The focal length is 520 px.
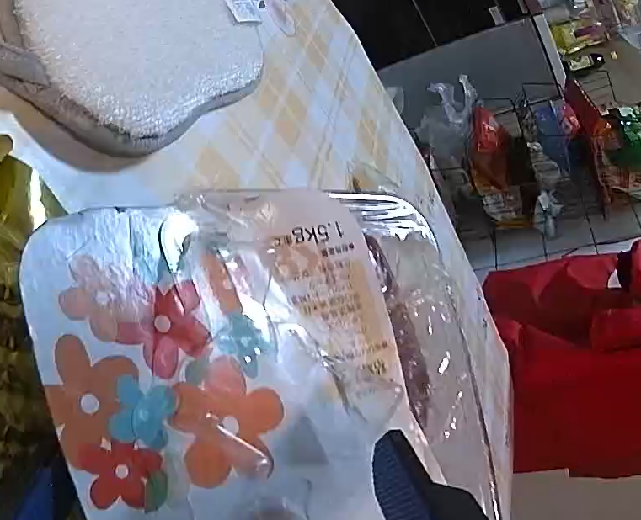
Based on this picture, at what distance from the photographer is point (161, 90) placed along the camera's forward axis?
181 mm

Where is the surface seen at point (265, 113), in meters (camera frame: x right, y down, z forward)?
(-0.028, -0.081, 0.278)

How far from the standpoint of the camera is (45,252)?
0.102m

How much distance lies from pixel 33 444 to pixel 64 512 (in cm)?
2.0

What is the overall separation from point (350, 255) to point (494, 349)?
58.9 centimetres

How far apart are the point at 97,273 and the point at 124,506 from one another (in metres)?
0.052

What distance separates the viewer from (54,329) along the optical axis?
0.098 meters

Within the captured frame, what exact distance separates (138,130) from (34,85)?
0.040 metres

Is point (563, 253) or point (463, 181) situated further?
point (463, 181)

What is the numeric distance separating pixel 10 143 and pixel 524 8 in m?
1.892

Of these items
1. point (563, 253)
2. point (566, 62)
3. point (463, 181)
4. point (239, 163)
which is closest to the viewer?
point (239, 163)

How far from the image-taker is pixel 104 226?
0.114 m

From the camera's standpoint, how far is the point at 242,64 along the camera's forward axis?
23.8cm

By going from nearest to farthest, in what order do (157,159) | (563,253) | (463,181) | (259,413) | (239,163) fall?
(259,413)
(157,159)
(239,163)
(563,253)
(463,181)

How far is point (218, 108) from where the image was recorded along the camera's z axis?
23.6 cm

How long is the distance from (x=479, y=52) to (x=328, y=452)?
6.166 ft

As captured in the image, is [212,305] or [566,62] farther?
[566,62]

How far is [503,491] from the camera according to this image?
2.018 feet

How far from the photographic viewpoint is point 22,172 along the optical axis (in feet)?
0.420

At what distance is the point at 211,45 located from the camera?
0.707 ft

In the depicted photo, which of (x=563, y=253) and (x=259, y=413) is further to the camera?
(x=563, y=253)

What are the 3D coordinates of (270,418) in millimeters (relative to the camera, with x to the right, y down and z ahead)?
(-11, 38, 122)

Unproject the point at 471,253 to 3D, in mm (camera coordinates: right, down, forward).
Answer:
(450, -24, 1497)
